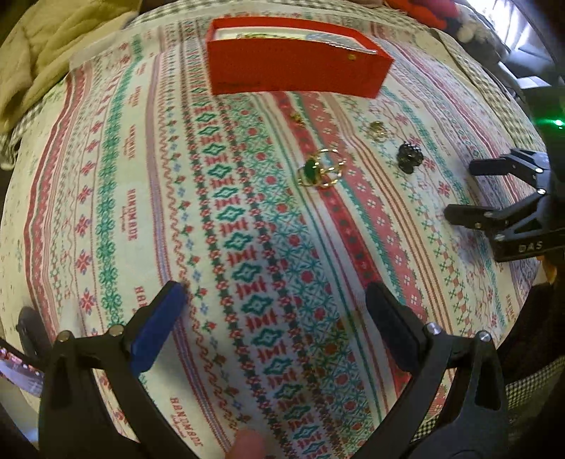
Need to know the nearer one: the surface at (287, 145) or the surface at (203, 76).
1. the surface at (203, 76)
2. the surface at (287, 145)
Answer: 2
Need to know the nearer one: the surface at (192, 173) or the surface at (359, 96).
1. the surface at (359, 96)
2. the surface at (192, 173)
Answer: 2
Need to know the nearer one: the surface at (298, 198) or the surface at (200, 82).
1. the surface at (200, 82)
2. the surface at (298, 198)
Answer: 2
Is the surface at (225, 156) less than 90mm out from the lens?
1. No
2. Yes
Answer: 1
